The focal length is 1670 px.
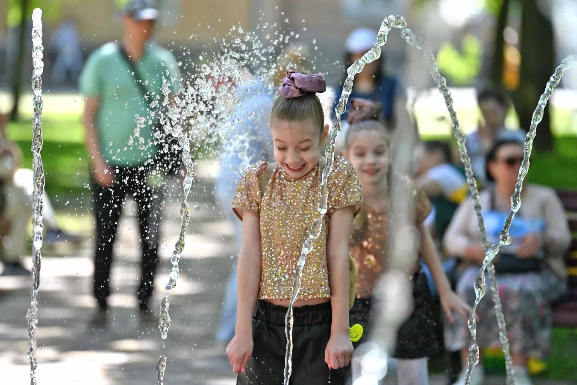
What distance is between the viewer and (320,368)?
5.06 metres

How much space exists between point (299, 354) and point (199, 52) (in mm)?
1950

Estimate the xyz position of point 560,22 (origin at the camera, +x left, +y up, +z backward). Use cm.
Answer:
(-342, 213, -2097)

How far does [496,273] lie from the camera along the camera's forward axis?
8.24 meters

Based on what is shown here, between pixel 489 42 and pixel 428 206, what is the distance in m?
31.7

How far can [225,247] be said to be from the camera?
37.7 ft

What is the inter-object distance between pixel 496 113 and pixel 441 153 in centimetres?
123

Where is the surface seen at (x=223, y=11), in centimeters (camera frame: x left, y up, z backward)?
(170, 476, -4391)

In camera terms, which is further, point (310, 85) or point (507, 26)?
point (507, 26)

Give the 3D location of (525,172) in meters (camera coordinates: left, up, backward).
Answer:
(-0.97, 0.08, -6.83)

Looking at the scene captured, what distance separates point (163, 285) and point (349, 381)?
16.8 feet

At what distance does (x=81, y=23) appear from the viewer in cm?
4781

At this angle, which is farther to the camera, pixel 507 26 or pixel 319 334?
pixel 507 26

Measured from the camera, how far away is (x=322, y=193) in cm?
499

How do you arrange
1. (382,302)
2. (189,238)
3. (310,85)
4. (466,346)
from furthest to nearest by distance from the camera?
(189,238) → (466,346) → (382,302) → (310,85)

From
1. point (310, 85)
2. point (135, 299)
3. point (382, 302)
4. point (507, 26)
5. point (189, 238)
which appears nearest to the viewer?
point (310, 85)

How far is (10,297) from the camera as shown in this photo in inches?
423

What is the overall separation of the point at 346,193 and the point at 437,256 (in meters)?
1.59

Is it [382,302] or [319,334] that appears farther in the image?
[382,302]

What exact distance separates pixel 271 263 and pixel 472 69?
1180 inches

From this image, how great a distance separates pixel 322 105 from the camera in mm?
5414

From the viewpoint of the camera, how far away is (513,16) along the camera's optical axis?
105 feet

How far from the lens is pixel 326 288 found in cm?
502
